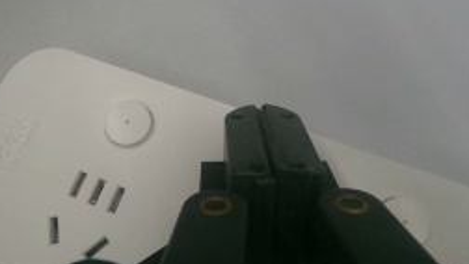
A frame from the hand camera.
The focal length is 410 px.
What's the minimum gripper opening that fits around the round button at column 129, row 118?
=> The round button at column 129, row 118: about 1.5 cm.
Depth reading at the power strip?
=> Its depth is about 12.2 cm.
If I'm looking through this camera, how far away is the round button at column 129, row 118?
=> Maybe 12.6 cm.
